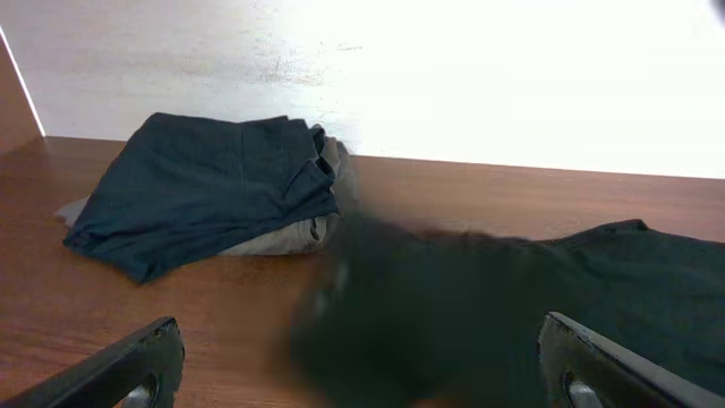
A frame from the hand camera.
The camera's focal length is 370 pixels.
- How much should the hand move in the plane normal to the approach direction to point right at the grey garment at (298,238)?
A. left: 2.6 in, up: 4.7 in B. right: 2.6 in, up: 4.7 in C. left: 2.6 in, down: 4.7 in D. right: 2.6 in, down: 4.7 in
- C. left: 2.6 in, down: 4.7 in
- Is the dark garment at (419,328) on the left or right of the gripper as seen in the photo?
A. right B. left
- A. right
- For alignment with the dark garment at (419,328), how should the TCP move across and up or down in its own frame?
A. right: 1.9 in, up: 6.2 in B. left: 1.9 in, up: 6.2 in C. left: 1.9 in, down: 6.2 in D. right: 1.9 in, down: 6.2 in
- D. right: 1.9 in, down: 6.2 in
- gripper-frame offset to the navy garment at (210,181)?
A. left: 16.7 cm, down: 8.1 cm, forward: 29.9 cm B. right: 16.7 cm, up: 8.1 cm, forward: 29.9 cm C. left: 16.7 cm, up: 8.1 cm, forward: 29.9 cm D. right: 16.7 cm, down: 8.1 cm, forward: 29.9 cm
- A. left: 16.7 cm, down: 8.1 cm, forward: 29.9 cm
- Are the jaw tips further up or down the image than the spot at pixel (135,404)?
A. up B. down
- A. up
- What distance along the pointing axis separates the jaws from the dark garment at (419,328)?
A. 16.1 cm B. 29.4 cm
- A. 16.1 cm
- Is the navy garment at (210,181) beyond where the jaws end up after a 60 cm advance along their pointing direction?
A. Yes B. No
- B. No
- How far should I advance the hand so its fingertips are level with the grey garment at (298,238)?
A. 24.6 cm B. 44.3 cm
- A. 24.6 cm
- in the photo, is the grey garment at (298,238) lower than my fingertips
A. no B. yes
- A. no
